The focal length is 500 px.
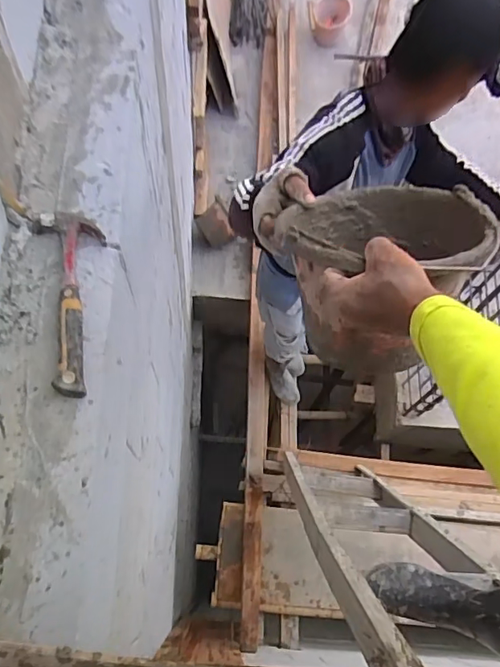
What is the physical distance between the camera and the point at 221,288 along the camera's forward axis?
270.6 centimetres

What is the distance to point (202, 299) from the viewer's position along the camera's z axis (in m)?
2.77

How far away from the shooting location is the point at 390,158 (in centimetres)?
120.6

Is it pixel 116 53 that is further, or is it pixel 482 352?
pixel 116 53

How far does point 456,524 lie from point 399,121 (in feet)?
5.77

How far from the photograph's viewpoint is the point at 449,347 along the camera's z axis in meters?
0.36

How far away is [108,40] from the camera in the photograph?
3.102 ft

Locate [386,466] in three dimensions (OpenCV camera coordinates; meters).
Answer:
(0.634, 0.641, 2.275)

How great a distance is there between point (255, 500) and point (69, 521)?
5.131 ft

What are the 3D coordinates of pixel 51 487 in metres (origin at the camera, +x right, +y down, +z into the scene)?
(-0.254, 0.201, 0.601)

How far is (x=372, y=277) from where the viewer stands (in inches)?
18.05

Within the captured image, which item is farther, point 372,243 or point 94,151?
point 94,151

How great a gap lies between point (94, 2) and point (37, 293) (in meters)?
0.57

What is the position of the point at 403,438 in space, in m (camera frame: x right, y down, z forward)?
(0.820, 0.594, 2.651)

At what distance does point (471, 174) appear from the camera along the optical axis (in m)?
1.42

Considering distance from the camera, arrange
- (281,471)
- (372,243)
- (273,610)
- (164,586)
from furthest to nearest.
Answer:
(281,471)
(273,610)
(164,586)
(372,243)

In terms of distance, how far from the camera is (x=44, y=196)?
0.81m

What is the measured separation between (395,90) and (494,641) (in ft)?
3.43

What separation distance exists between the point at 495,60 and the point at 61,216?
89.4 centimetres

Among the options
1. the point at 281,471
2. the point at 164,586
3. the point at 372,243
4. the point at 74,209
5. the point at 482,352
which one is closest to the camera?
the point at 482,352

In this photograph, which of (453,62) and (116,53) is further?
(453,62)

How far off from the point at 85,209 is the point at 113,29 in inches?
14.19

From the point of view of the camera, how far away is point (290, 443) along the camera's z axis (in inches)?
90.48
